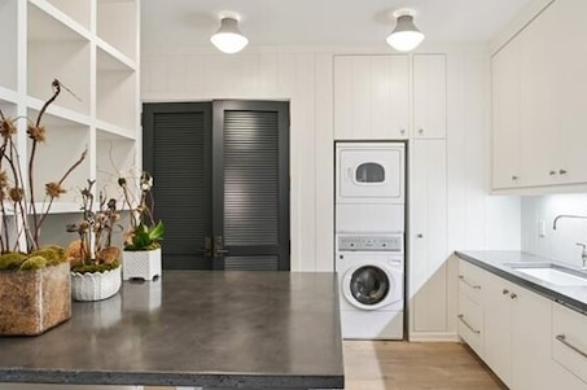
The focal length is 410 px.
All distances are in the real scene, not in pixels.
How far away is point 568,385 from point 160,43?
12.8 ft

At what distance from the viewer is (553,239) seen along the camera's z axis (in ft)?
9.94

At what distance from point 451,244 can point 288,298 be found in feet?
8.10

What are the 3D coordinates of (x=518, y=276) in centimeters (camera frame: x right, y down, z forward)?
(136, 49, 238)

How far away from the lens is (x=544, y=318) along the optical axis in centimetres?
209

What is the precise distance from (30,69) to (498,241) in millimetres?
3694

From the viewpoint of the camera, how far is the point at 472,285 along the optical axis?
10.7 feet

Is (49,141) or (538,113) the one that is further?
(538,113)

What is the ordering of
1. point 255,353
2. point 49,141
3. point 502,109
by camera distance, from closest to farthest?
point 255,353, point 49,141, point 502,109

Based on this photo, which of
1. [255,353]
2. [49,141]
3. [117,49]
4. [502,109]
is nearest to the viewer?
[255,353]

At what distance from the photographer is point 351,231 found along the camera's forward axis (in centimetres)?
376

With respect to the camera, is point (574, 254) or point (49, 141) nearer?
point (49, 141)

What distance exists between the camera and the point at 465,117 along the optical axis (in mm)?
3684

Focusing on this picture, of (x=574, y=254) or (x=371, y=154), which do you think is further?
(x=371, y=154)

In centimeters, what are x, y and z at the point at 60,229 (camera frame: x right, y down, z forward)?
(-121, 18, 224)

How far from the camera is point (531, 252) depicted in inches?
134

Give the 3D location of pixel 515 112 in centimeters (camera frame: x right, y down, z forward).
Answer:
(174, -65, 309)

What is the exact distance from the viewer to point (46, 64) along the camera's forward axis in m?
2.19

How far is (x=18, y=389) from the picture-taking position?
169 cm

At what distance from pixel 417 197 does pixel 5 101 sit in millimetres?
3069

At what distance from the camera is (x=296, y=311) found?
150 cm

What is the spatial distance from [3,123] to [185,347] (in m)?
0.88

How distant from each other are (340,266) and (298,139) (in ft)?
4.05
